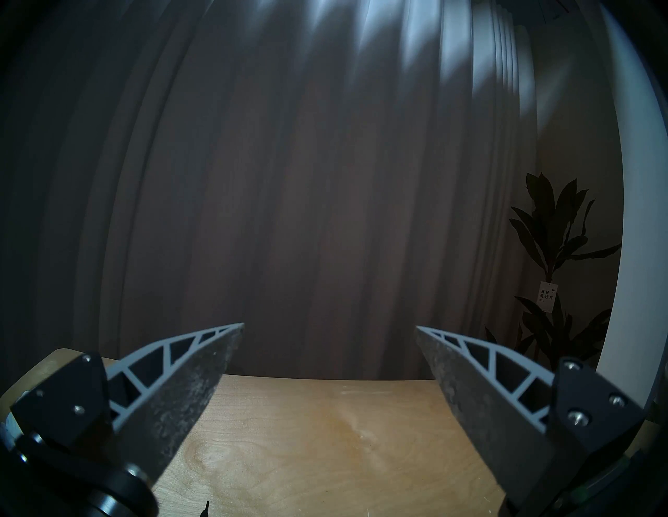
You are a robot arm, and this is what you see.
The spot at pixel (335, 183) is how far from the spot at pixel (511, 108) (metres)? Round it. 1.17
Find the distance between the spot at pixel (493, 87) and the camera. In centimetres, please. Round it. 119
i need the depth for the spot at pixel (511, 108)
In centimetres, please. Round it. 125
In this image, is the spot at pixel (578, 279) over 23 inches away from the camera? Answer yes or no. yes
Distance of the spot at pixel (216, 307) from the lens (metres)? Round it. 0.89
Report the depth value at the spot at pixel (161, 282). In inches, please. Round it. 32
